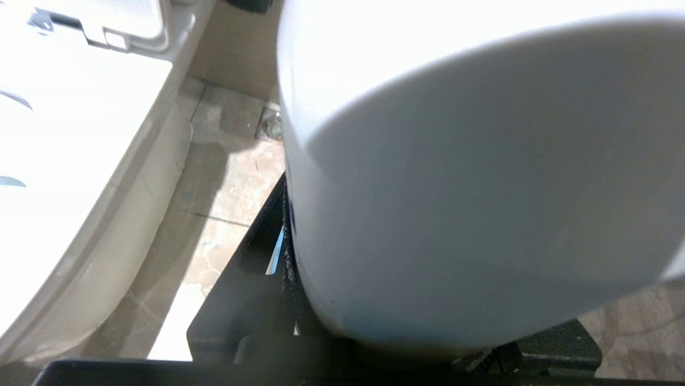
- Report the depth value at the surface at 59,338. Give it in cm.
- 56.0cm
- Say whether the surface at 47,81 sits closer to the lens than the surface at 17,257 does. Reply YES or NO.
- NO
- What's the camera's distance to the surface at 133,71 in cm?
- 39.4cm
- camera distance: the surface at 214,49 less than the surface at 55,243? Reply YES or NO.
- NO
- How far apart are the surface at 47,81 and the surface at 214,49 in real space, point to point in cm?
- 50.6cm
